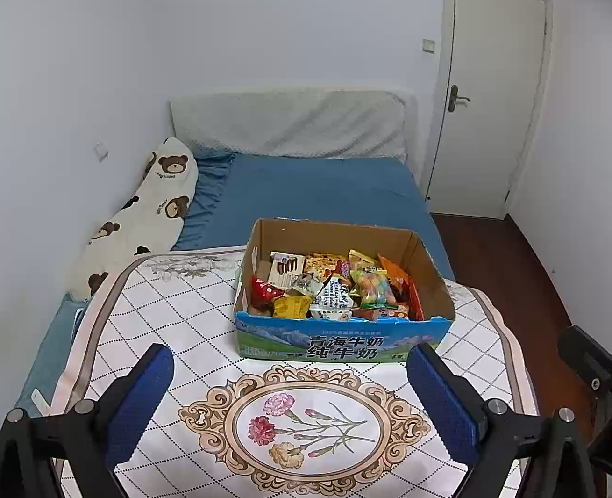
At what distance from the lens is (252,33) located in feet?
4.211

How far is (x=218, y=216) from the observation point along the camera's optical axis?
1.275 meters

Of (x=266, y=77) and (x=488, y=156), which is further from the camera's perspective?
(x=488, y=156)

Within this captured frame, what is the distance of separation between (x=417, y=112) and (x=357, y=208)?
0.855 meters

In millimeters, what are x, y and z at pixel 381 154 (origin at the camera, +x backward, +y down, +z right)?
(-1702, -590, 476)

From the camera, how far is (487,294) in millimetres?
1500

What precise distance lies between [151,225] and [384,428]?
1167mm

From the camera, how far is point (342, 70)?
1.434 metres

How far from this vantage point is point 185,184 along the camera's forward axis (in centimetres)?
136.2

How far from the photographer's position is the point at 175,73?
139.6 centimetres

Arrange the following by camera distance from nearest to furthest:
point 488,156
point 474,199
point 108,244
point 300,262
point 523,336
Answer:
point 300,262, point 108,244, point 523,336, point 488,156, point 474,199

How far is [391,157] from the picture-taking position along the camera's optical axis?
5.637 ft

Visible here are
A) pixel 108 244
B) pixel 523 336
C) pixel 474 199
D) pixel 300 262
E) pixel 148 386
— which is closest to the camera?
pixel 148 386

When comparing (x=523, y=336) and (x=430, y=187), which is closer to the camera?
(x=523, y=336)

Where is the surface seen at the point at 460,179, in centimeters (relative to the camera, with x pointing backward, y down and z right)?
(-187.2, -51.4, 114.1)

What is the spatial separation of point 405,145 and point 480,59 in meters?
0.823

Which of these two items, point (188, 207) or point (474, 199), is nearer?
point (188, 207)

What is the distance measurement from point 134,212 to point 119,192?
0.152 meters

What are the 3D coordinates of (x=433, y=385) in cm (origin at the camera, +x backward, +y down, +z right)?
(-8.6, 4.7, 4.6)

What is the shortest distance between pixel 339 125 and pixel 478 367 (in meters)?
1.502

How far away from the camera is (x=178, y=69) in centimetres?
137.9

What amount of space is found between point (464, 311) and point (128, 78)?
1673 mm

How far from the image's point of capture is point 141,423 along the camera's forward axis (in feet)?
0.237
